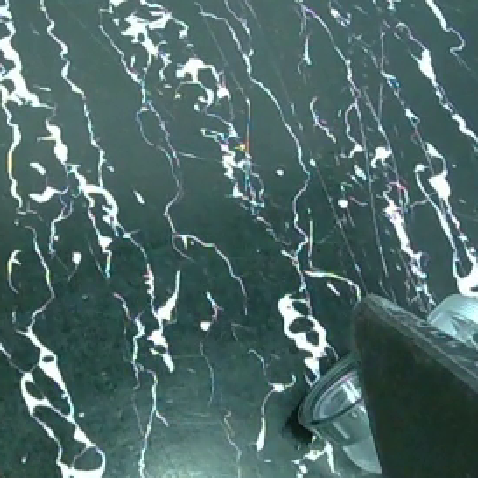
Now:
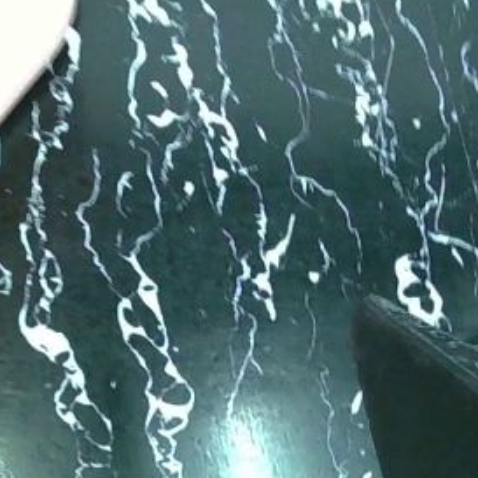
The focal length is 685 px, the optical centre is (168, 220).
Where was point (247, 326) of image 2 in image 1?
[148, 382]
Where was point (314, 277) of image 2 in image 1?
[205, 326]
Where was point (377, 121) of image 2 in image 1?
[244, 175]
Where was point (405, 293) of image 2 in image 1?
[291, 329]
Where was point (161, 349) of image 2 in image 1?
[68, 417]
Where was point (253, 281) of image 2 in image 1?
[148, 338]
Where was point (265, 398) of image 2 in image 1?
[174, 449]
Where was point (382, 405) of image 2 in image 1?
on the gripper
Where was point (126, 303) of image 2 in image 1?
[28, 377]
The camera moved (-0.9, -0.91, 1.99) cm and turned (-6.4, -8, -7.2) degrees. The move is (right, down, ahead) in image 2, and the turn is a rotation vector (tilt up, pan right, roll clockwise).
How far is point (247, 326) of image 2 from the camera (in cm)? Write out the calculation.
Same point in image 1: (148, 382)
Lens distortion: small
Corrected for the turn = (148, 382) rotated by (6.4, 8, 7.2) degrees = (228, 306)
Shift in y = 306 − 326 = -20 px
Pixels from centre = 306 − 220 = 86 px
Depth = (focal length × move down − pixels from centre × move ahead) ÷ shift = (685 × (-0.91) − 86 × 1.99) ÷ (-20) = (-623.35 − 171.14) ÷ (-20) = -794.49 ÷ (-20) = 39.7 cm
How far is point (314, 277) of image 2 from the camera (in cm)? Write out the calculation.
Same point in image 1: (205, 326)
Lens distortion: small
Corrected for the turn = (205, 326) rotated by (6.4, 8, 7.2) degrees = (292, 260)
Shift in x = 292 − 314 = -22 px
Pixels from centre = 292 − 168 = 124 px
Depth = (focal length × move right − pixels from centre × move ahead) ÷ shift = (685 × (-0.9) − 124 × 1.99) ÷ (-22) = (-616.5 − 246.76) ÷ (-22) = -863.26 ÷ (-22) = 39.2 cm
